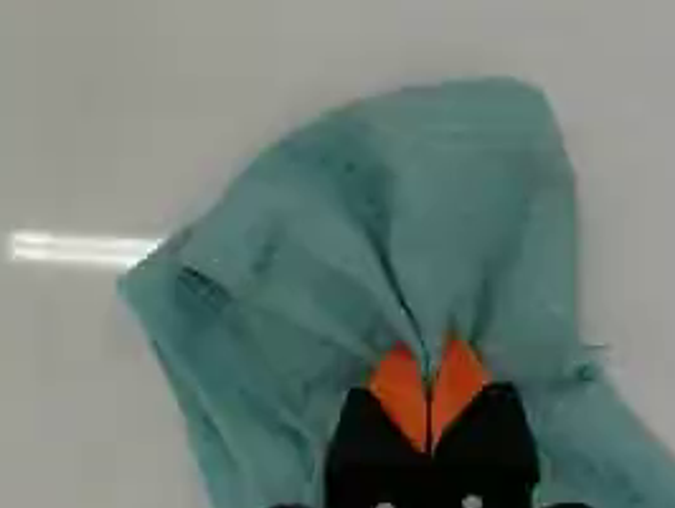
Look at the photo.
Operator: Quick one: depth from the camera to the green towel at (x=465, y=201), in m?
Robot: 0.205
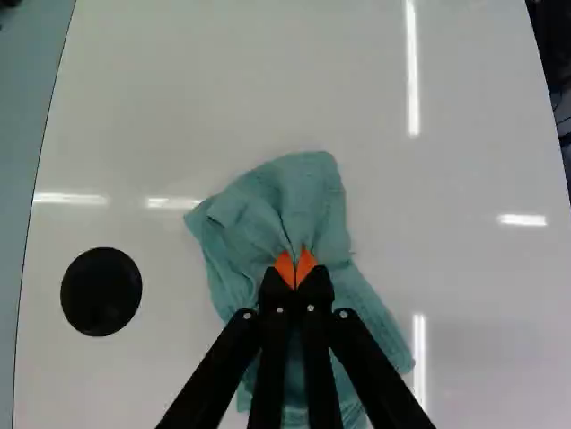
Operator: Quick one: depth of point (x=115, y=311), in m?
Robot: 0.217
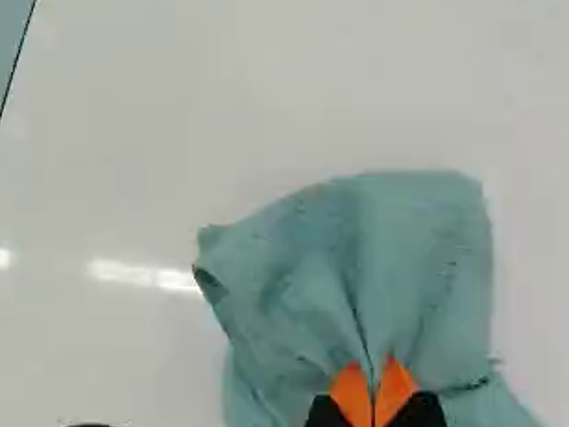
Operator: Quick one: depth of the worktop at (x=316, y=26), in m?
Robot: 0.290
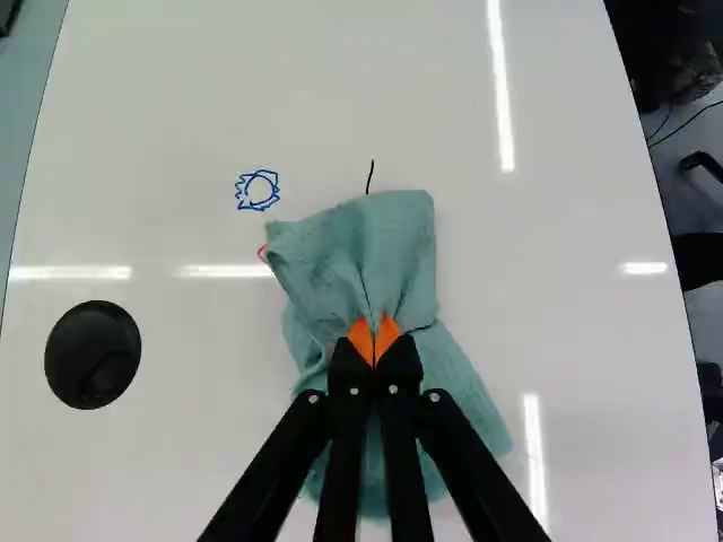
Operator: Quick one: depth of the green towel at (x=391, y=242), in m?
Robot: 0.199
